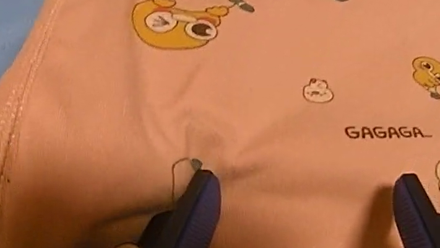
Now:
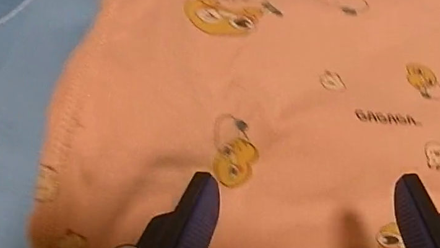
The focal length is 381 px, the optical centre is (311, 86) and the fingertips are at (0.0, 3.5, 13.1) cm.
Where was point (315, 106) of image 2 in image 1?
[298, 126]
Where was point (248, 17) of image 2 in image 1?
[210, 19]
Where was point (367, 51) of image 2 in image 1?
[363, 47]
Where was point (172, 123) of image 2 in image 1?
[116, 164]
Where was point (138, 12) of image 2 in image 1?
[81, 22]
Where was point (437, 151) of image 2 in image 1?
out of view
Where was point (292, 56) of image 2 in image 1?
[268, 62]
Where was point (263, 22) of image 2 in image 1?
[228, 23]
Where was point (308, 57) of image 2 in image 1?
[289, 62]
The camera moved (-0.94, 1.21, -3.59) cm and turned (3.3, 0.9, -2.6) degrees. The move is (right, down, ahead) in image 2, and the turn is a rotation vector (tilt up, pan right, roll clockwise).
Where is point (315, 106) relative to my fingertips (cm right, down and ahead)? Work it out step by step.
Match in image 1: (298, 126)
Lens distortion: small
With the camera's turn undone = (298, 126) rotated by (-3.3, -0.9, 2.6) degrees = (290, 148)
Parallax in y = 148 - 106 = 42 px
Pixels from centre = 148 - 86 = 62 px
Depth = (focal length * move down - pixels from centre * move ahead) / parallax = (381 * 1.21 - 62 * (-3.59)) / 42 = (461.01 - (-222.58)) / 42 = 683.59 / 42 = 16.3 cm
Right of the camera = (x - centre x) * depth / focal length = (315 - 311) * 16.3 / 381 = 0.2 cm
Down from the camera = (y - centre y) * depth / focal length = (106 - 86) * 16.3 / 381 = 0.9 cm
From the fingertips = (right, down, depth) - fingertips = (0.2, 0.9, 16.3) - (0.0, 3.5, 13.1) = (0.2, -2.6, 3.2) cm
Would the fingertips close on that exact spot? no
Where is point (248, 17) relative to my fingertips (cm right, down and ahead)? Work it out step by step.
Match in image 1: (210, 19)
Lens distortion: small
With the camera's turn undone = (210, 19) rotated by (-3.3, -0.9, 2.6) degrees = (207, 37)
Parallax in x = 207 - 248 = -41 px
Pixels from centre = 207 - 311 = -104 px
Depth = (focal length * move right - pixels from centre * move ahead) / parallax = (381 * (-0.94) - (-104) * (-3.59)) / (-41) = (-358.14 - 373.36) / (-41) = -731.5 / (-41) = 17.8 cm
Right of the camera = (x - centre x) * depth / focal length = (248 - 311) * 17.8 / 381 = -2.9 cm
Down from the camera = (y - centre y) * depth / focal length = (17 - 86) * 17.8 / 381 = -3.2 cm
From the fingertips = (right, down, depth) - fingertips = (-2.9, -3.2, 17.8) - (0.0, 3.5, 13.1) = (-2.9, -6.7, 4.7) cm
Would the fingertips close on that exact spot? no
